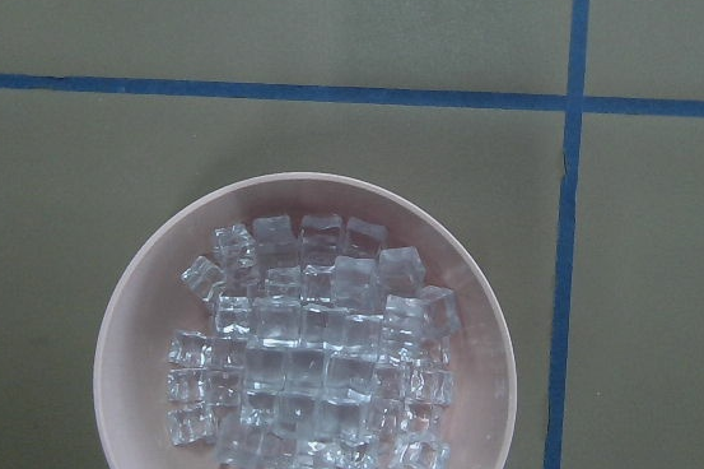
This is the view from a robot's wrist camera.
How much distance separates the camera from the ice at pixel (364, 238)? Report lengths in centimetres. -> 33.2 centimetres, roughly.
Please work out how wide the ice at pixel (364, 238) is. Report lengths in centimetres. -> Somewhere near 2.3 centimetres.
